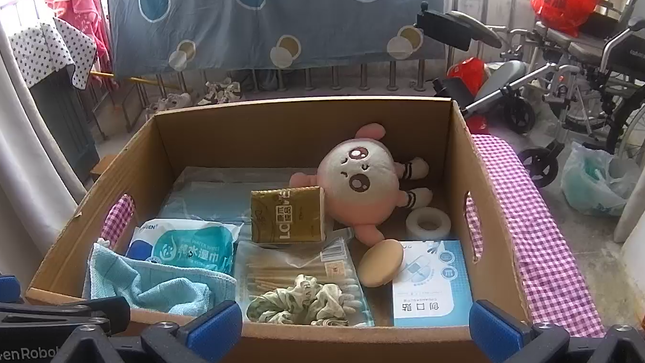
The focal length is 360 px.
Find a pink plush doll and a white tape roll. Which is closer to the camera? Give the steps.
Pink plush doll: pixel (358, 176), depth ≈ 35.2 cm
White tape roll: pixel (426, 223), depth ≈ 39.3 cm
Compare the depths: 35.2 < 39.3
Closer: pink plush doll
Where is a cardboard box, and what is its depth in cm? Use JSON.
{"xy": [384, 361], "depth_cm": 19.3}
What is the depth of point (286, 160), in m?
0.43
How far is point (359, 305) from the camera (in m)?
0.31
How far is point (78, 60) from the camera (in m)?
1.08
